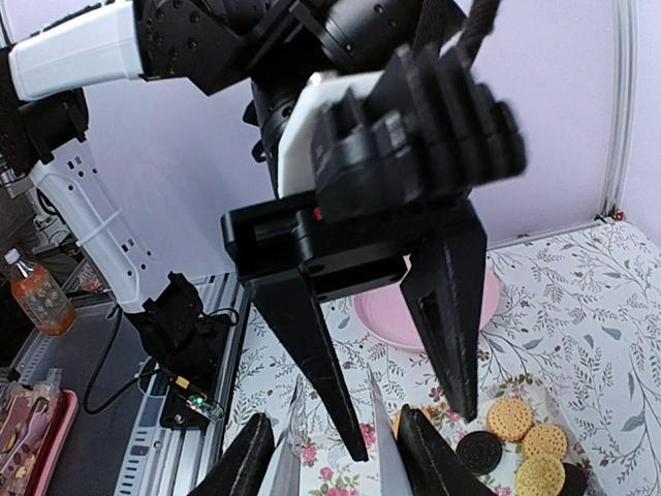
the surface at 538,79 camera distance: 0.445 m
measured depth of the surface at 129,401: 0.417 m
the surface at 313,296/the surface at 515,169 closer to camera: the surface at 515,169
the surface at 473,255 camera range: 0.124 m
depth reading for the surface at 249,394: 0.407 m
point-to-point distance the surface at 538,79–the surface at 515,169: 0.517 m
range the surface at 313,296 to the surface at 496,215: 0.557 m
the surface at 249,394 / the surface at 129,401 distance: 0.193 m
